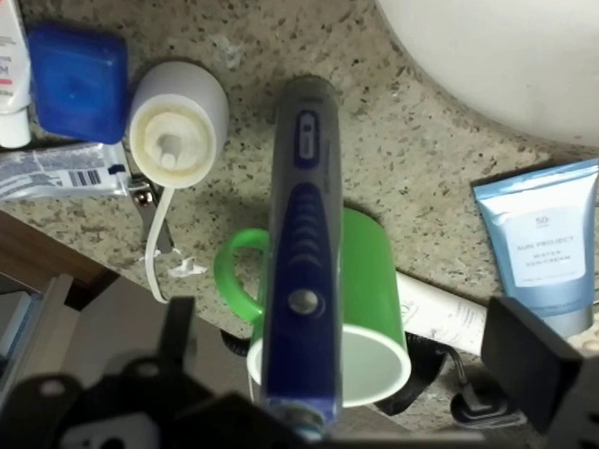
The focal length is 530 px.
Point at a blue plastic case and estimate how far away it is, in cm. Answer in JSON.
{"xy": [76, 87], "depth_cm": 23.6}
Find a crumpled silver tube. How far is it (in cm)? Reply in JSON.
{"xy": [41, 173], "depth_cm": 28.4}
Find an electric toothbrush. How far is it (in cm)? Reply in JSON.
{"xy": [305, 231], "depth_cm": 18.0}
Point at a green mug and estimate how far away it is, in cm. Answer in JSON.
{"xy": [372, 283], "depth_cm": 25.5}
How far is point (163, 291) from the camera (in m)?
0.372
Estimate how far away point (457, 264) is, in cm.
32.3
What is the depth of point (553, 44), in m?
0.230
